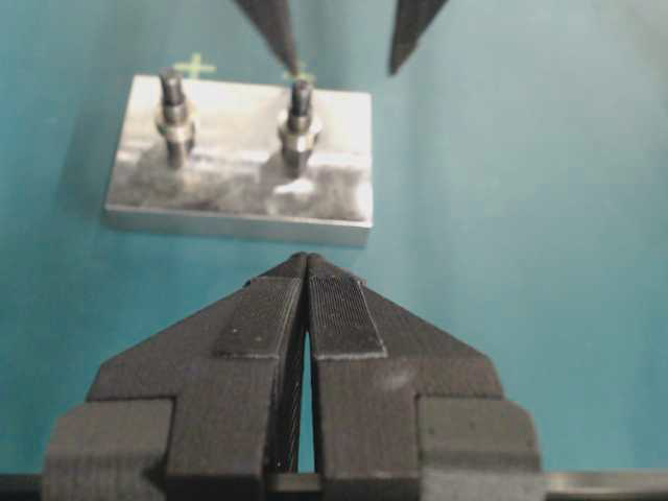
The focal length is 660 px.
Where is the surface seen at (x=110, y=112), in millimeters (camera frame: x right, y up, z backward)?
(-141, 89, -440)

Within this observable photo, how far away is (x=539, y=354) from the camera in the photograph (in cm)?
37.1

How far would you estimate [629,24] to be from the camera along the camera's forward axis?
530 millimetres

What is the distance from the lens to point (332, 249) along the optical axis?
39.7 centimetres

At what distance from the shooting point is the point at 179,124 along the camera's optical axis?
0.372 meters

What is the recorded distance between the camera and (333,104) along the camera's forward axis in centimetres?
42.6

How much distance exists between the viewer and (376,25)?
50.5 centimetres

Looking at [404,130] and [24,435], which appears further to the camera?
[404,130]

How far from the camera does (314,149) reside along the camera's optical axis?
0.406 meters

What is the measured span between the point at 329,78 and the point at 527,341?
22.7 centimetres

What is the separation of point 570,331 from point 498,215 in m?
0.085

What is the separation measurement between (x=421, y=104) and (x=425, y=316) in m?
0.164

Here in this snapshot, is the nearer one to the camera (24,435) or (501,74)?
(24,435)

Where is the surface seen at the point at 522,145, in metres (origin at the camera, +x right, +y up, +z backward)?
(0.136, 0.069, -0.452)

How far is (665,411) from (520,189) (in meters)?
0.158

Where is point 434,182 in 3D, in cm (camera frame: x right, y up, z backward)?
(7.3, 4.2, -43.0)

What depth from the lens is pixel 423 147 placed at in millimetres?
444

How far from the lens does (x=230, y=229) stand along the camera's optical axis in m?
0.388

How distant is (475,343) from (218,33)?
0.289 metres

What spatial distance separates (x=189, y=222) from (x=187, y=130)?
5.2 centimetres
